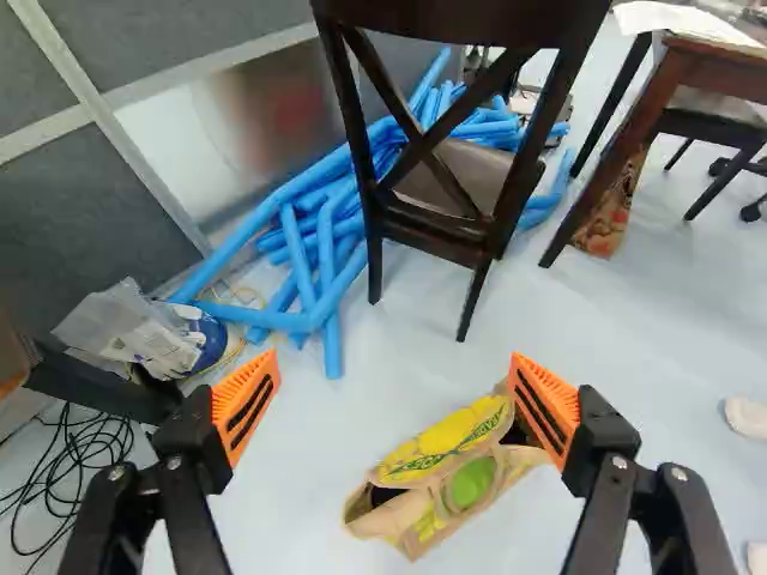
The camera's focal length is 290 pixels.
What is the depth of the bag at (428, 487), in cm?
52.9
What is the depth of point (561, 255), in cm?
123.8
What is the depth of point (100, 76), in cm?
61.3
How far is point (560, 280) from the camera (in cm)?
116.2
